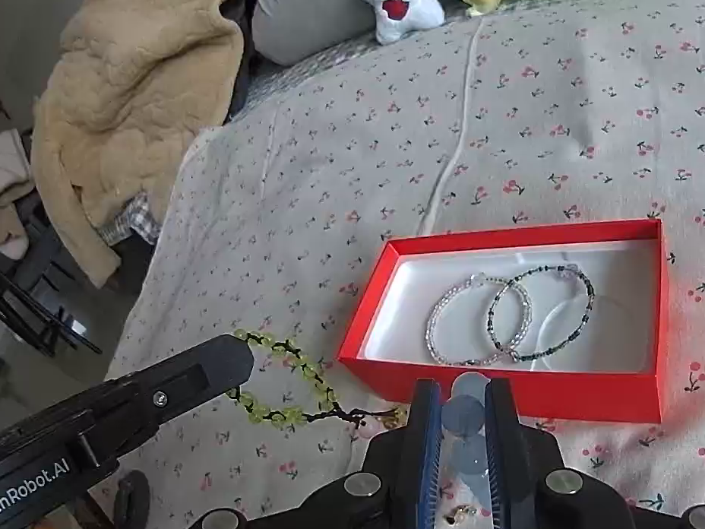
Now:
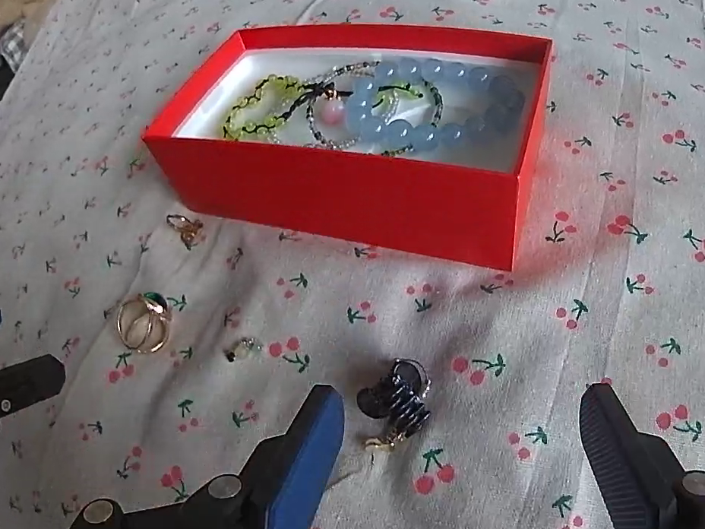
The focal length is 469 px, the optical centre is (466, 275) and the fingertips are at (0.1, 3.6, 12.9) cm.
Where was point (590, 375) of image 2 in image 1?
out of view
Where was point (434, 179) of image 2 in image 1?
[595, 381]
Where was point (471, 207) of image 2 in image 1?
[625, 392]
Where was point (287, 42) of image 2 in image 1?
[436, 248]
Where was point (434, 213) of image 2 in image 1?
[596, 398]
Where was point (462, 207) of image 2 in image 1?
[618, 392]
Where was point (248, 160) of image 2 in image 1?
[443, 377]
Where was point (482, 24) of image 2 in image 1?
[596, 187]
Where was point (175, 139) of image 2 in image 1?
[374, 361]
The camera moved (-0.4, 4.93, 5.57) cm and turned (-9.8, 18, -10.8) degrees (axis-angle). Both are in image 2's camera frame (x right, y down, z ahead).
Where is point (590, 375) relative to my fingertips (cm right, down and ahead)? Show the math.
In image 1: out of view, so can't triangulate
Depth by eye ≈ 17.0 cm
Right of the camera ≈ 4.7 cm
Down from the camera ≈ 3.8 cm
From the fingertips = (right, down, depth) - fingertips = (4.7, 3.8, 17.0) - (0.1, 3.6, 12.9) = (4.6, 0.2, 4.1) cm
If I closed now, would that point be between the fingertips? no
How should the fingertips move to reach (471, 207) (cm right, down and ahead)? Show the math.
In image 1: (625, 392)
Lens distortion: too large to triangulate
Depth by eye ≈ 16.7 cm
Right of the camera = (x - centre x) · depth / focal length = (471 - 466) · 16.7 / 469 = 0.2 cm
Down from the camera = (y - centre y) · depth / focal length = (207 - 275) · 16.7 / 469 = -2.4 cm
From the fingertips = (right, down, depth) - fingertips = (0.2, -2.4, 16.7) - (0.1, 3.6, 12.9) = (0.1, -6.0, 3.8) cm
If I closed now, would that point be between the fingertips? no
